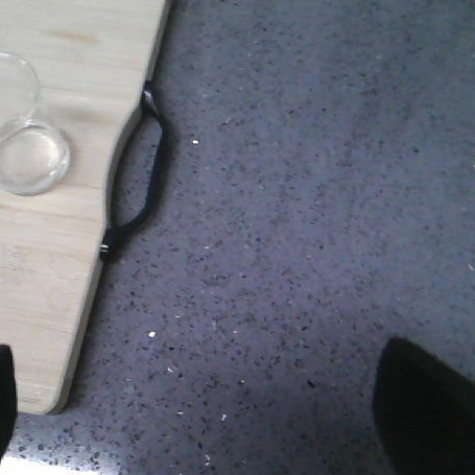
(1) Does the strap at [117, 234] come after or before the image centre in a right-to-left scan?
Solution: After
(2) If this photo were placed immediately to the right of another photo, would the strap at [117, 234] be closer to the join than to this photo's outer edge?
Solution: Yes
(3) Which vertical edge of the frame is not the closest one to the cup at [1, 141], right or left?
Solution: Right
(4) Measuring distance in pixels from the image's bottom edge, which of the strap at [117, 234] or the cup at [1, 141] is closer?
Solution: The strap
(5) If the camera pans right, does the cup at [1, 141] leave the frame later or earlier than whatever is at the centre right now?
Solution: Earlier
